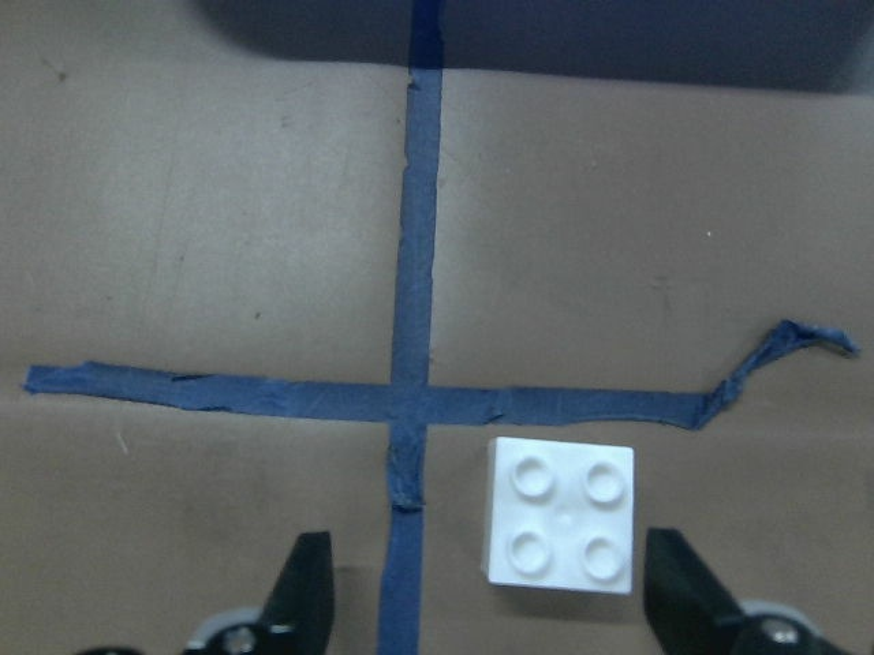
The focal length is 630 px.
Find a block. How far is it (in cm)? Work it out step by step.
Pixel: (560, 505)
Opposite edges: (487, 511), (631, 519)
Apparent size = √((631 - 487)² + (519 - 511)²) = 144 px
Real size ≈ 3.3 cm
Depth = focal length × real size / apparent size = 630 × 3.3 / 144 = 14.4 cm
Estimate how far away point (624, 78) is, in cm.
19.2
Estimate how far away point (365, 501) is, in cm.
16.3
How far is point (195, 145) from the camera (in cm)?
18.7
